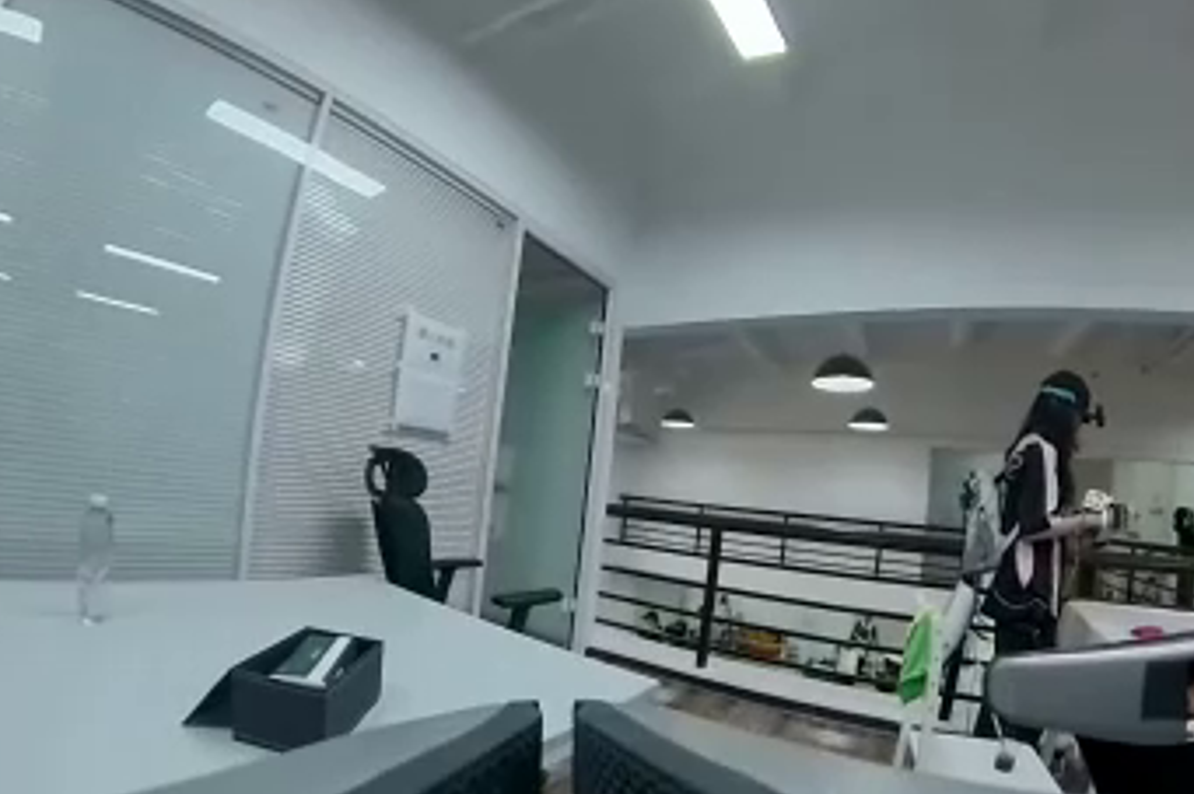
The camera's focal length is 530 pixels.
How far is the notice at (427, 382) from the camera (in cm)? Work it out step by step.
Physical span ≈ 46.9 cm
Edge pixels: (421, 434), (435, 319)
Apparent span = √((435 − 421)² + (434 − 319)²) = 116 px
Depth = focal length × physical span ÷ apparent span = 530 × 46.9 ÷ 116 = 214.3 cm
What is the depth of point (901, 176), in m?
2.28
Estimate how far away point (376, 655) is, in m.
0.69
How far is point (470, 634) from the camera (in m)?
1.09
